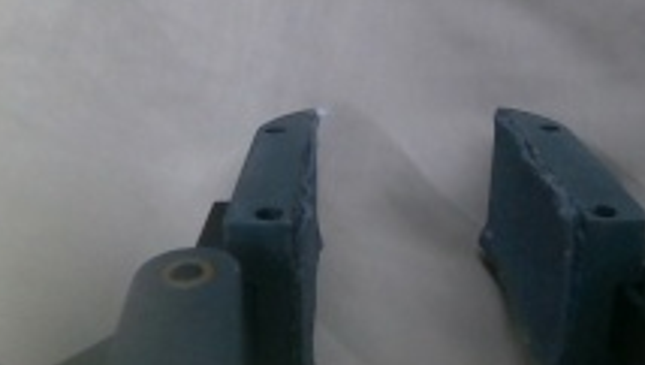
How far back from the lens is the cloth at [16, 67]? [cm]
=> The depth is 16 centimetres.
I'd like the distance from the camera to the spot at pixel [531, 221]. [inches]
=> Looks like 3 inches.
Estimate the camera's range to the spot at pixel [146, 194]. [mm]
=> The camera is 146 millimetres from the spot at pixel [146, 194].
